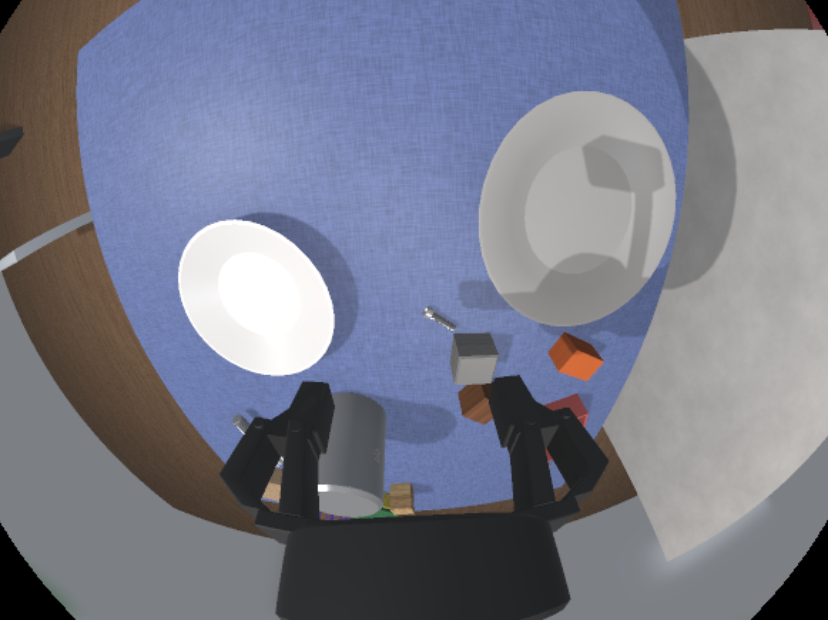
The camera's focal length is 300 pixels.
jaw alignment to the plate at (576, 208) ... right by 0.131m, then up by 0.056m
hand-frame displacement to the block at (402, 499) ... left by 0.012m, then down by 0.347m, then forward by 0.088m
the plate at (255, 298) offset left or right of the gripper ... left by 0.128m
the block at (575, 357) side relative to gripper (left/right) ... right
hand-frame displacement to the block at (476, 402) ... right by 0.062m, then down by 0.117m, then forward by 0.089m
